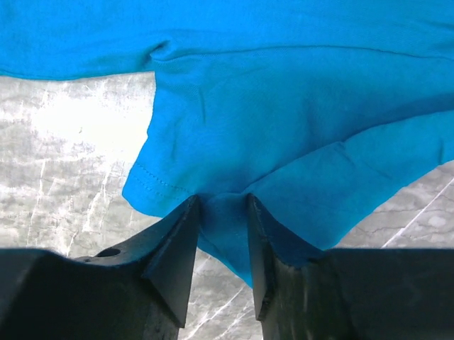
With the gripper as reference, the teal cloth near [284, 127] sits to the right.
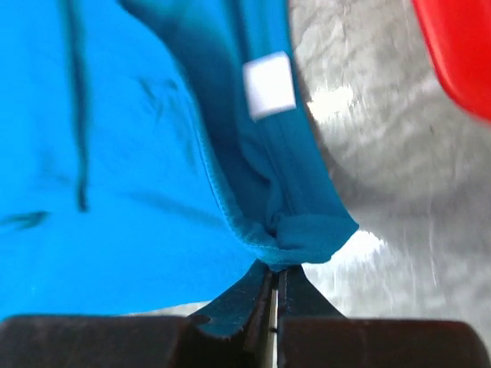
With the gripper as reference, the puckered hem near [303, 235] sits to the right.
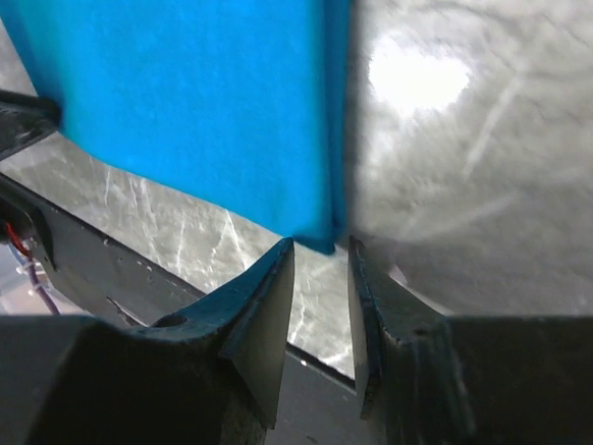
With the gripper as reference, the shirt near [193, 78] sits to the left.
